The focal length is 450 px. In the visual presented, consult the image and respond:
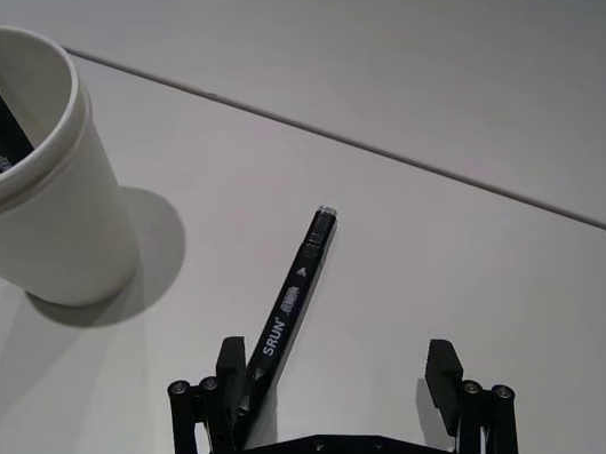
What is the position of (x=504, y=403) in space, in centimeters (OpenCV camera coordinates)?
(6.4, 5.6, 13.9)

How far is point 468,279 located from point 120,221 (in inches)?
7.99

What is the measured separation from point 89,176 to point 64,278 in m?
0.062

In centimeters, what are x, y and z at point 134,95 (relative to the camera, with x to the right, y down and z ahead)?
(-13.2, -10.3, 35.4)

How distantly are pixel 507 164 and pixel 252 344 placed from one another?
0.726 feet

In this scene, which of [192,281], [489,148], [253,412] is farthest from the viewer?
[489,148]

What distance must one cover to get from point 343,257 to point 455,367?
12.9 centimetres

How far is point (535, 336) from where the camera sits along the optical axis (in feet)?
0.830

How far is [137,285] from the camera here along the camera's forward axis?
0.876ft

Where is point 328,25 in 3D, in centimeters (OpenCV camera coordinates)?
(2.3, -18.1, 40.3)

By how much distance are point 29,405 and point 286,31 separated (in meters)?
0.337

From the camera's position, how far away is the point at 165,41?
387 millimetres

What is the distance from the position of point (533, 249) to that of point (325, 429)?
17.3 centimetres

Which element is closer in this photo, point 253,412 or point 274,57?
point 253,412

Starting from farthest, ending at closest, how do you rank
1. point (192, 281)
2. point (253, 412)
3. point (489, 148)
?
point (489, 148) → point (192, 281) → point (253, 412)

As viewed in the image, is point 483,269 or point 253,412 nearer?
point 253,412

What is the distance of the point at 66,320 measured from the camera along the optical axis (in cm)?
25.4

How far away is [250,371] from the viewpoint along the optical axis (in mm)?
227

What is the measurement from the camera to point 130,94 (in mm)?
354

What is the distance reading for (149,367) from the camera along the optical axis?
0.241m

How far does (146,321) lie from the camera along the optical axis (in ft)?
0.835

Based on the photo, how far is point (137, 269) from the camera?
0.273 meters

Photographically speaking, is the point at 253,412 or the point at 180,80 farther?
the point at 180,80
